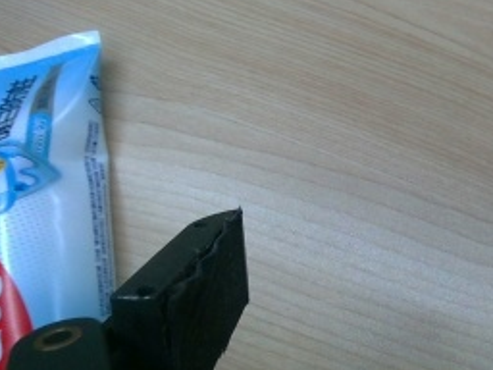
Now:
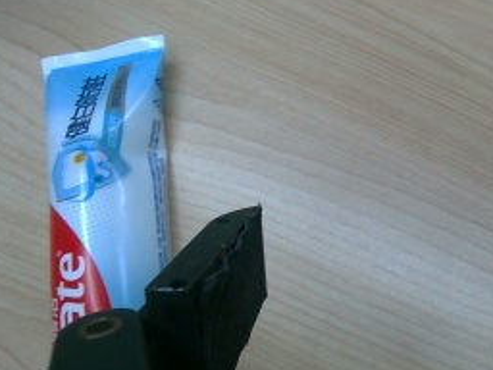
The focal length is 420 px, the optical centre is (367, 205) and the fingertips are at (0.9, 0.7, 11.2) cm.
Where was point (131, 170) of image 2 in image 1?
[62, 176]
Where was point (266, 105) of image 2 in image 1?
[218, 98]
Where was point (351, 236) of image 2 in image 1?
[317, 233]
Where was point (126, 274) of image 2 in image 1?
[59, 291]
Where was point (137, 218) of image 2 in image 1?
[69, 229]
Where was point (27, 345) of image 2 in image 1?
out of view
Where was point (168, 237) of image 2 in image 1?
[110, 249]
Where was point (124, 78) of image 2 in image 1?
[54, 77]
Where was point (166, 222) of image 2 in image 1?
[107, 232]
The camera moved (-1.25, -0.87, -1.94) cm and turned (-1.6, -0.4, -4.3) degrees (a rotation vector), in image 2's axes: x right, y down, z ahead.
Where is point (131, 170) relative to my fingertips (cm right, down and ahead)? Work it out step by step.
In image 1: (62, 176)
Lens distortion: small
Corrected for the turn = (62, 176) rotated by (1.6, 0.4, 4.3) degrees = (69, 142)
Shift in x = 69 − 131 = -62 px
Pixels from centre = 69 − 367 = -298 px
Depth = (focal length × move right − pixels from centre × move ahead) / shift = (420 × (-1.25) − (-298) × (-1.94)) / (-62) = (-525 − 578.12) / (-62) = -1103.12 / (-62) = 17.8 cm
Right of the camera = (x − centre x) × depth / focal length = (131 − 367) × 17.8 / 420 = -10.0 cm
Down from the camera = (y − centre y) × depth / focal length = (170 − 205) × 17.8 / 420 = -1.5 cm
From the fingertips = (right, down, depth) − fingertips = (-10.0, -1.5, 17.8) − (0.9, 0.7, 11.2) = (-10.9, -2.2, 6.6) cm
Would the fingertips close on that exact spot? no
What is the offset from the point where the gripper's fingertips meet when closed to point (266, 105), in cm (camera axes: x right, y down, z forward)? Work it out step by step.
In image 1: (218, 98)
Lens distortion: small
Corrected for the turn = (218, 98) rotated by (1.6, 0.4, 4.3) degrees = (229, 75)
Shift in x = 229 − 266 = -37 px
Pixels from centre = 229 − 367 = -138 px
Depth = (focal length × move right − pixels from centre × move ahead) / shift = (420 × (-1.25) − (-138) × (-1.94)) / (-37) = (-525 − 267.72) / (-37) = -792.72 / (-37) = 21.4 cm
Right of the camera = (x − centre x) × depth / focal length = (266 − 367) × 21.4 / 420 = -5.1 cm
Down from the camera = (y − centre y) × depth / focal length = (105 − 205) × 21.4 / 420 = -5.1 cm
From the fingertips = (right, down, depth) − fingertips = (-5.1, -5.1, 21.4) − (0.9, 0.7, 11.2) = (-6.0, -5.8, 10.2) cm
Would the fingertips close on that exact spot? no
